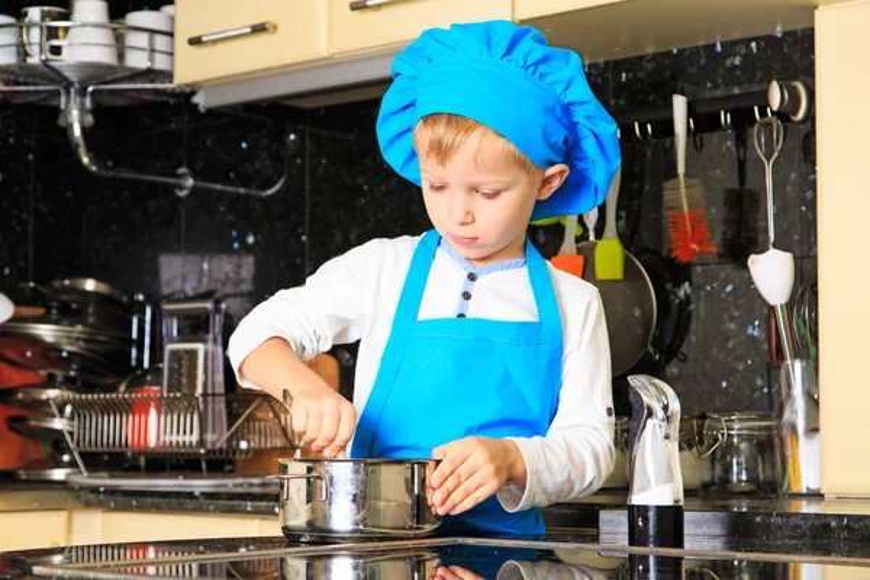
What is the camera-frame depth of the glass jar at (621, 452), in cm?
332.0
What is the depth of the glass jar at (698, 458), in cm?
328.8
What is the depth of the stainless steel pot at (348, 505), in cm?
233.7
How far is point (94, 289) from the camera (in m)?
4.119
